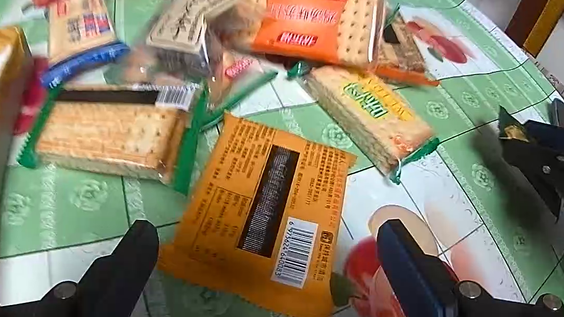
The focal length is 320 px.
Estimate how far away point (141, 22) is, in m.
0.256
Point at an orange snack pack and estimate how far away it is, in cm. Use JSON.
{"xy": [262, 207], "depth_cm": 14.2}
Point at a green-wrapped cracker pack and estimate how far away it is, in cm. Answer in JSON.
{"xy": [111, 133], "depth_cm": 14.3}
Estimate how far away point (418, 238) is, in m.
0.160
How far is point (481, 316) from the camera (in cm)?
5.7
